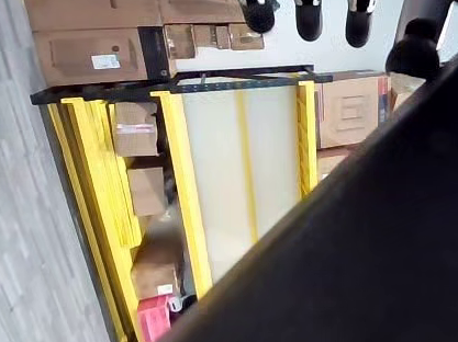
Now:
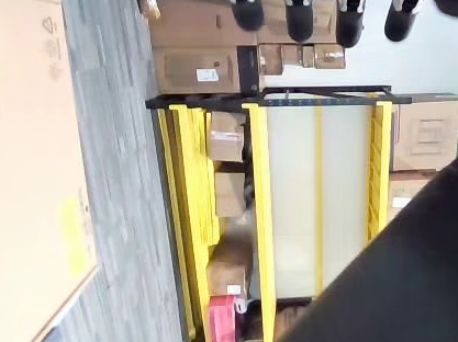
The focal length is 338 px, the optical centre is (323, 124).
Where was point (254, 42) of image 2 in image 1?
[158, 22]
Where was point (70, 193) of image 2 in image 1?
out of view
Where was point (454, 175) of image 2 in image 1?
moved
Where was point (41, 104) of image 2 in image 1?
out of view
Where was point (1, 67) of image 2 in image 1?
out of view
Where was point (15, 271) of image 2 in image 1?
out of view
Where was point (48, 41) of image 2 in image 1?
out of view
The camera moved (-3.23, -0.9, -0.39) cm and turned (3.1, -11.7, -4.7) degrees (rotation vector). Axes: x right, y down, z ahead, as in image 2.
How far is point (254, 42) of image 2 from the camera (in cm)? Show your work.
In image 1: (158, 22)
Lens distortion: small
Corrected for the turn = (158, 22) rotated by (-3.1, 11.7, 4.7) degrees = (246, 39)
Parallax in x = 246 - 254 = -8 px, too small to triangulate
Depth ≈ 150.7 cm
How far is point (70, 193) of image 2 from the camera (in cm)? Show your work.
In image 1: out of view, so can't triangulate
Depth ≈ 42.3 cm
